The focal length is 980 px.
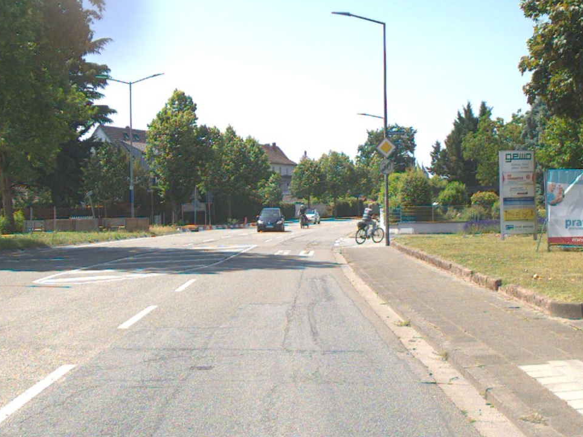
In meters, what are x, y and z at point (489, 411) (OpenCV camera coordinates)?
(1.54, 1.43, 7.63)

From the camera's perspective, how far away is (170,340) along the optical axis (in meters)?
11.4

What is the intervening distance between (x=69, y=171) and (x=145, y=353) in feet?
224

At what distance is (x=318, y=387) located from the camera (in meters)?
8.37

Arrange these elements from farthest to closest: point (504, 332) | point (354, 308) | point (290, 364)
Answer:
point (354, 308), point (504, 332), point (290, 364)

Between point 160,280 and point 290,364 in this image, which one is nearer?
point 290,364

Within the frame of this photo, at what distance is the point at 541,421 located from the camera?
276 inches

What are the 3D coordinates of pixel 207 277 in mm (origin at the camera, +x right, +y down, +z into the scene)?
(-1897, 1286, 22045)

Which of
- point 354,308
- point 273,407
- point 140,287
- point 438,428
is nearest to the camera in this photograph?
point 438,428

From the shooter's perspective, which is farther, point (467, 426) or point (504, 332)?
point (504, 332)

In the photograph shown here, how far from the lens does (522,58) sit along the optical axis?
706 inches

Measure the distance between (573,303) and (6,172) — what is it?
5430 cm

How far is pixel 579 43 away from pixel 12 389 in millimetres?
10023

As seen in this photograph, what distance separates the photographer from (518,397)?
7.84 meters

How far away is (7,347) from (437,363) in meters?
4.60

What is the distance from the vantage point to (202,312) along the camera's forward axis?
14501 millimetres

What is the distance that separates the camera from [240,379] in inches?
352

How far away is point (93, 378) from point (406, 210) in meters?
48.0

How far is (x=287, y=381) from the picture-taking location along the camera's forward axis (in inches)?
343

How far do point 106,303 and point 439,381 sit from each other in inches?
319

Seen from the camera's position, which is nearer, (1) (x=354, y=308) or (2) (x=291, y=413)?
(2) (x=291, y=413)

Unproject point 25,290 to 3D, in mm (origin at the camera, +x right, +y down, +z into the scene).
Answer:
(-4929, 1273, 18031)

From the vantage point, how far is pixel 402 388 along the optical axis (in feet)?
27.6
